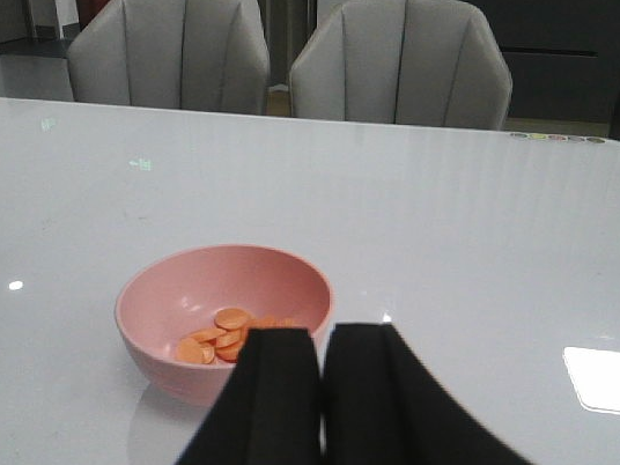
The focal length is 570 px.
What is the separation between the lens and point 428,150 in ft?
2.636

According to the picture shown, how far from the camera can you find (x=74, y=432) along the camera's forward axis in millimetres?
339

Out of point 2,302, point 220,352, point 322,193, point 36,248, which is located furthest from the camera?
point 322,193

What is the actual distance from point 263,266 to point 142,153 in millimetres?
405

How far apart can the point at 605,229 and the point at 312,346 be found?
1.915ft

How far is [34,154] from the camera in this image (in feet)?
2.433

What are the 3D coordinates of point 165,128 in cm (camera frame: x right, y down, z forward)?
(-21.7, -15.6, 85.4)

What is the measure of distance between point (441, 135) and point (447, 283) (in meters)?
0.424

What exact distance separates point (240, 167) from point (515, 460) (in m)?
0.673

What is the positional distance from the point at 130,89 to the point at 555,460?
1.281 m

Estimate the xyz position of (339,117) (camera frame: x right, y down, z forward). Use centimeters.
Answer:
(6.7, -26.3, 129.3)

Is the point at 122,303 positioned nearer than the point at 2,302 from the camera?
Yes

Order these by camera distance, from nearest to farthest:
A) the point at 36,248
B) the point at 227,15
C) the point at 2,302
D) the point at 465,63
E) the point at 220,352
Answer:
1. the point at 220,352
2. the point at 2,302
3. the point at 36,248
4. the point at 465,63
5. the point at 227,15

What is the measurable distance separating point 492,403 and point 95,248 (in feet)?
1.193

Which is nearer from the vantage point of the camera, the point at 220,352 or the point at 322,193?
the point at 220,352

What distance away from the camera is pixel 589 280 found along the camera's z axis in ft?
1.673

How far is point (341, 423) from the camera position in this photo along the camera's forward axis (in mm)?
85

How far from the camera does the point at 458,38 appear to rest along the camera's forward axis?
1232mm

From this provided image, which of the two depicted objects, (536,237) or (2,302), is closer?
(2,302)

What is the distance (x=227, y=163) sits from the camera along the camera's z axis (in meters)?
0.734

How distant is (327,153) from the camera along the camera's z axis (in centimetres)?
78.2

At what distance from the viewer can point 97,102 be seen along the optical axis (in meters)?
1.333

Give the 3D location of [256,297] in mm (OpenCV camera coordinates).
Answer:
(-40, 49, 428)
